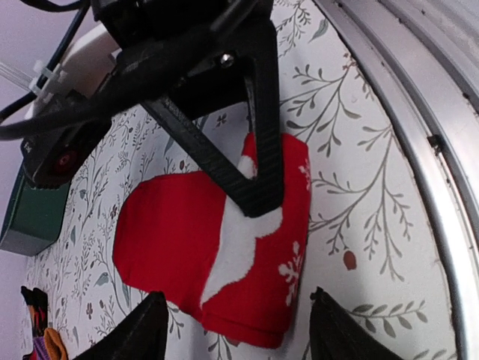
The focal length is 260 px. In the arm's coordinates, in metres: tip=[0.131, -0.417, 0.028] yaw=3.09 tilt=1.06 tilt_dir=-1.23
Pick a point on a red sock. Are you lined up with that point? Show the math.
Red sock: at (225, 265)
Spot straight below the gripper: (238, 305)
Gap right in the image ≈ 0.000 m
Gap up in the image ≈ 0.016 m
Image right, in the arm's axes = (cos(yaw), sin(yaw)) = (cos(3.09), sin(3.09)) = (-0.999, 0.052)
Image up, in the arm's axes = (-sin(yaw), cos(yaw)) = (-0.052, -0.999)
Move = gap right × image right + gap up × image up = 0.000 × (-0.999, 0.052) + 0.016 × (-0.052, -0.999) = (-0.001, -0.016) m
Goal = tip + move = (0.131, -0.417) + (-0.001, -0.016) = (0.130, -0.433) m
Distance to move = √((-0.001)² + (-0.016)²) = 0.016 m
Lined up (within 0.02 m)? 0.016 < 0.02, so yes
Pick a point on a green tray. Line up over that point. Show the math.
Green tray: at (35, 210)
Spot straight below the gripper: (238, 305)
Gap right in the image ≈ -0.343 m
Gap up in the image ≈ 0.096 m
Image right, in the arm's axes = (cos(yaw), sin(yaw)) = (cos(3.09), sin(3.09)) = (-0.999, 0.052)
Image up, in the arm's axes = (-sin(yaw), cos(yaw)) = (-0.052, -0.999)
Move = gap right × image right + gap up × image up = -0.343 × (-0.999, 0.052) + 0.096 × (-0.052, -0.999) = (0.338, -0.114) m
Goal = tip + move = (0.131, -0.417) + (0.338, -0.114) = (0.469, -0.531) m
Distance to move = √(0.338² + (-0.114)²) = 0.357 m
Already lined up (within 0.02 m)? 0.357 ≥ 0.02, so no
